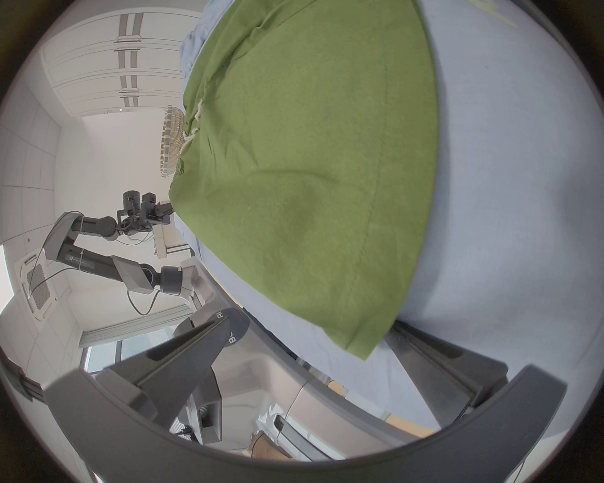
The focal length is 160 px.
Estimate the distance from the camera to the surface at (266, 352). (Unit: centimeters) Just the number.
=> 17.5
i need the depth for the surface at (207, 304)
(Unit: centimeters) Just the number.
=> 26.4
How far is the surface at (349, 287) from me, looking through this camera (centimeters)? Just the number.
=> 7.5
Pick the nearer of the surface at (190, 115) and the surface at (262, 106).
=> surface at (262, 106)
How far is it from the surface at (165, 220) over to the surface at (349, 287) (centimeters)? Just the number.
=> 48.3
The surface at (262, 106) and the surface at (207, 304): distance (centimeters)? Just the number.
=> 30.9
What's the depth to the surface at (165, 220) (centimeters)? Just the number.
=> 35.5
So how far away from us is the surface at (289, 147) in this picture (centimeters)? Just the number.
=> 9.2
